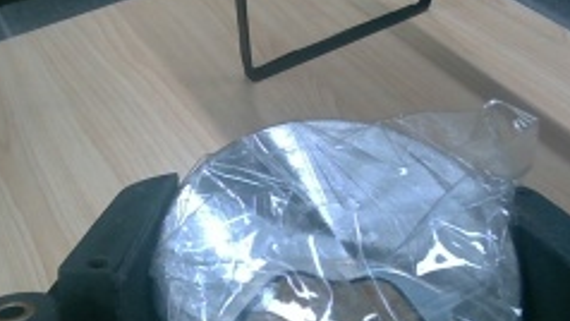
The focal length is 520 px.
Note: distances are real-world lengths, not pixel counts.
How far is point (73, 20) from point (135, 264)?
617mm

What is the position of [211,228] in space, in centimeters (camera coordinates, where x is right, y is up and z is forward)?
(-1.2, -1.2, 8.8)

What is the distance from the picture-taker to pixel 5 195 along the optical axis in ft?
1.436

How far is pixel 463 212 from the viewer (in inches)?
3.50

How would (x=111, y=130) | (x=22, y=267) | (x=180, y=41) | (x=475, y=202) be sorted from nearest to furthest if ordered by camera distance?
(x=475, y=202)
(x=22, y=267)
(x=111, y=130)
(x=180, y=41)

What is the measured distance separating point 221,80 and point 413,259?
0.477 m

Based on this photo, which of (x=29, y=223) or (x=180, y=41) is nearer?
(x=29, y=223)

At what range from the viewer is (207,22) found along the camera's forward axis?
24.25 inches

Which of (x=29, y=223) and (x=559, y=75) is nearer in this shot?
(x=29, y=223)

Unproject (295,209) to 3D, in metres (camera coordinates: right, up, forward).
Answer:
(0.002, -0.009, 0.090)

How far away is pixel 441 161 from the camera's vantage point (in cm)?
9.7

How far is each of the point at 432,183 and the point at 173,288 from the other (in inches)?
1.89

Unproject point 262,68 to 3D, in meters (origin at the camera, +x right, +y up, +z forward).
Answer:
(-0.024, 0.096, 0.552)

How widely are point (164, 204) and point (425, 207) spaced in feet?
0.151

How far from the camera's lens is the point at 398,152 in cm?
9.9

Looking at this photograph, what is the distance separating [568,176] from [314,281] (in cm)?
43.9

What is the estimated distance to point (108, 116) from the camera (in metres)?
0.506

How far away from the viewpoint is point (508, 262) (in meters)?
0.083

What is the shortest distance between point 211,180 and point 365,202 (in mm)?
28

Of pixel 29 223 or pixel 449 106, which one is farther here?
pixel 449 106

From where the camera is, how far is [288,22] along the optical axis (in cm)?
61.4

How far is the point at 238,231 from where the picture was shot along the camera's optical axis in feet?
0.286

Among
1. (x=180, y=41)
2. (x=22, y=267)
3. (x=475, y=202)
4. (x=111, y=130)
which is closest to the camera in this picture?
(x=475, y=202)
